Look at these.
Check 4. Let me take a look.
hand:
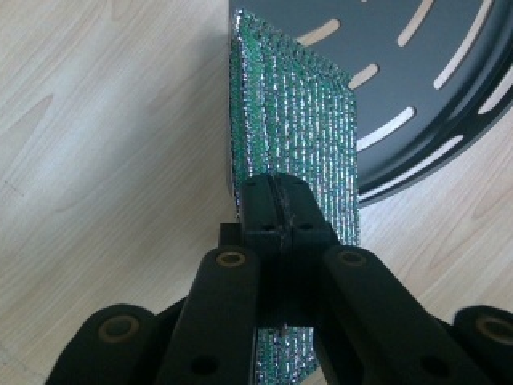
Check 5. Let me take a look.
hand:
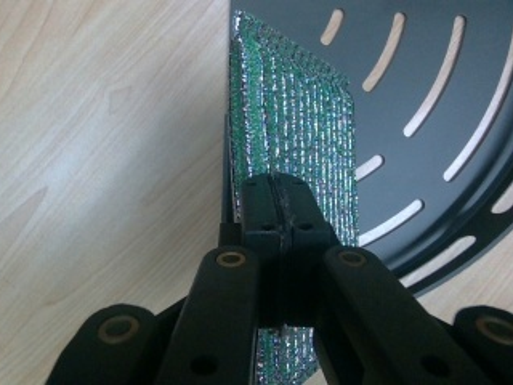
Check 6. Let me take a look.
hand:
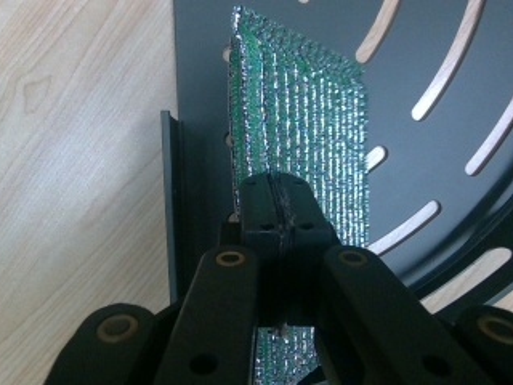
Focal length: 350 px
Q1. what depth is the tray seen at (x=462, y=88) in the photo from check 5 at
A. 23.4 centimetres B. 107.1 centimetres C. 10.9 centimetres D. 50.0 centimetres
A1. A.

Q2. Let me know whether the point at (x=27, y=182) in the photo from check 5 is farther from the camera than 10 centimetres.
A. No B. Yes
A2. B.

